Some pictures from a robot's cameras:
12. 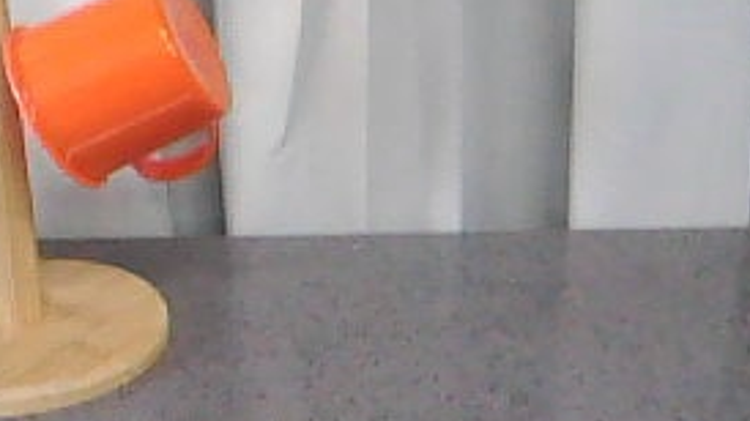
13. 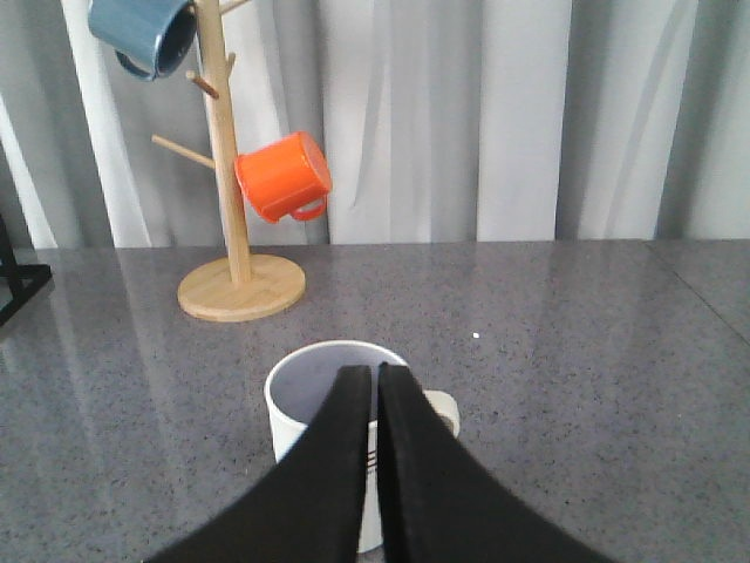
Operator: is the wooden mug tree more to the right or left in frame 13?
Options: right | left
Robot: left
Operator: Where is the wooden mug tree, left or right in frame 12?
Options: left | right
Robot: left
